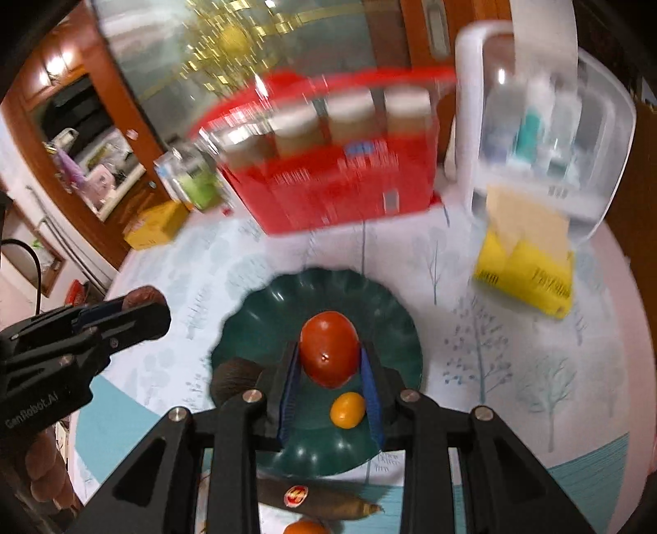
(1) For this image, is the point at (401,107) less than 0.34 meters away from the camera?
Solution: Yes
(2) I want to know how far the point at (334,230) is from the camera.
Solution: Approximately 378 millimeters.
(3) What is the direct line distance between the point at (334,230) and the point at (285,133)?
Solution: It comes to 171 millimeters.
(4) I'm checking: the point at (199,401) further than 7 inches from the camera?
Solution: Yes
